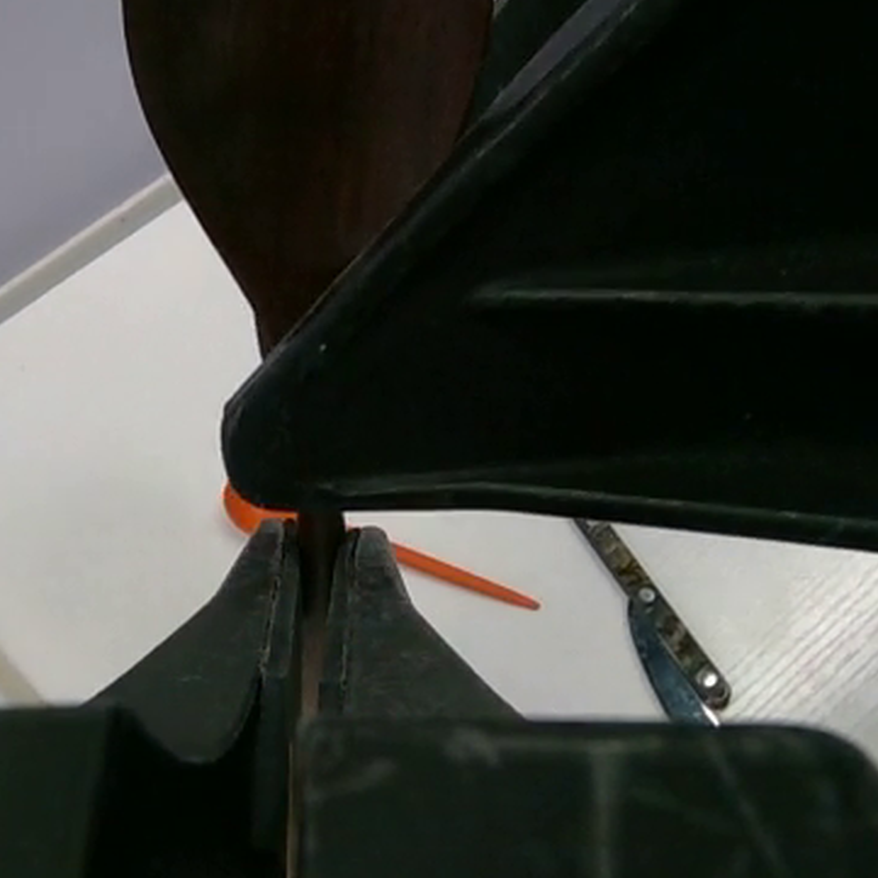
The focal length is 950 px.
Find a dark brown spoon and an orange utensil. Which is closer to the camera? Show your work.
Dark brown spoon: pixel (312, 57), depth ≈ 9.8 cm
Orange utensil: pixel (431, 563), depth ≈ 47.8 cm
Comparison: 9.8 < 47.8
Answer: dark brown spoon
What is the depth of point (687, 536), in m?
0.457
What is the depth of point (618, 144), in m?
0.083
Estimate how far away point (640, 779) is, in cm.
3.2
